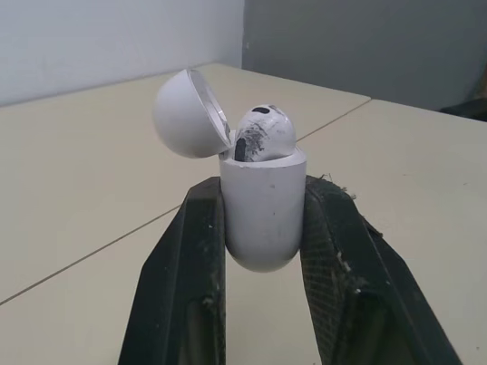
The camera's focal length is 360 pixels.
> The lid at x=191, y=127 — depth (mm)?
75 millimeters.
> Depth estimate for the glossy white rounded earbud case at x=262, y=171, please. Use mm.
73 millimeters.
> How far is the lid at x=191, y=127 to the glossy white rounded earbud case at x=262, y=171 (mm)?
17 millimeters.
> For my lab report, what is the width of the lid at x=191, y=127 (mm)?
15 millimeters.
